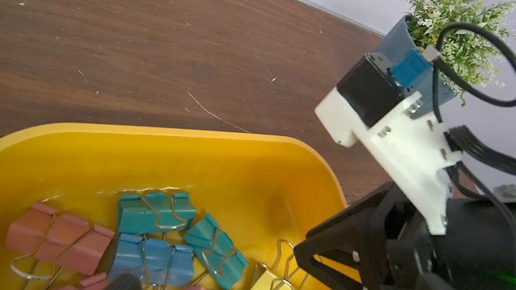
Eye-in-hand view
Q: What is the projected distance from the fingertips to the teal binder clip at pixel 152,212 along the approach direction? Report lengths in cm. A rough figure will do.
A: 9 centimeters.
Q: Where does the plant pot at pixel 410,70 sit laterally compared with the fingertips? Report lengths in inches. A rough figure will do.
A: 3 inches right.
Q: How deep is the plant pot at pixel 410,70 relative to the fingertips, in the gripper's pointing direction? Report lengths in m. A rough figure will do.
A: 0.08 meters.
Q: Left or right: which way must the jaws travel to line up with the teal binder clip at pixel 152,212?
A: Left.
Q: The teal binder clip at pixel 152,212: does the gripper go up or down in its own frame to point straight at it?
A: Down.
